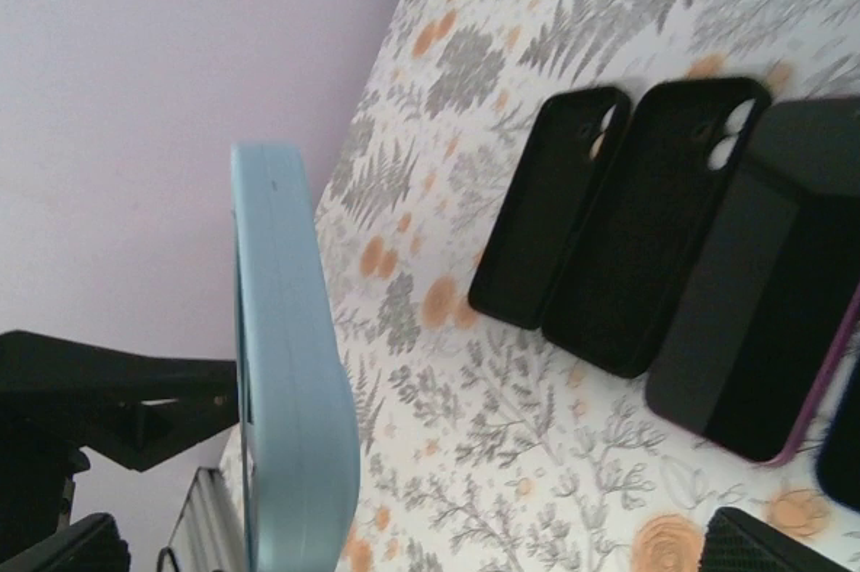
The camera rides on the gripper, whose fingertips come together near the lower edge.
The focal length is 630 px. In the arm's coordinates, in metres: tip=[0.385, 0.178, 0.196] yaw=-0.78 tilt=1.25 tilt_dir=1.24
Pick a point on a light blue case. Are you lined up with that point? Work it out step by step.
Light blue case: pixel (295, 414)
Where the gripper would land if lowered vertically: (420, 551)
Gap right in the image: about 0.010 m, ignoring height (the point only appears left of the landing spot because of the viewpoint)
Gap up in the image: about 0.011 m
Image right, in the arm's axes = (cos(yaw), sin(yaw)) = (cos(-0.78), sin(-0.78)) = (0.711, -0.703)
Image up, in the arm's axes = (-sin(yaw), cos(yaw)) = (0.703, 0.711)
Move = gap right * image right + gap up * image up = 0.010 * (0.711, -0.703) + 0.011 * (0.703, 0.711) = (0.015, 0.001) m
Goal = tip + move = (0.385, 0.178) + (0.015, 0.001) = (0.400, 0.179) m
Distance to move = sqrt(0.015^2 + 0.001^2) = 0.015 m
Lined up (within 0.02 m)? 0.015 < 0.02, so yes
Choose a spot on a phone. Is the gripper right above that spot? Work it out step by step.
Phone: pixel (818, 196)
Where the gripper would land if lowered vertically: (420, 551)
Gap right in the image: about 0.031 m
Gap up in the image: about 0.154 m
Image right, in the arm's axes = (cos(yaw), sin(yaw)) = (cos(-0.78), sin(-0.78)) = (0.711, -0.703)
Image up, in the arm's axes = (-sin(yaw), cos(yaw)) = (0.703, 0.711)
Move = gap right * image right + gap up * image up = 0.031 * (0.711, -0.703) + 0.154 * (0.703, 0.711) = (0.130, 0.088) m
Goal = tip + move = (0.385, 0.178) + (0.130, 0.088) = (0.515, 0.266) m
Distance to move = sqrt(0.130^2 + 0.088^2) = 0.157 m
Lined up (within 0.02 m)? 0.157 >= 0.02, so no
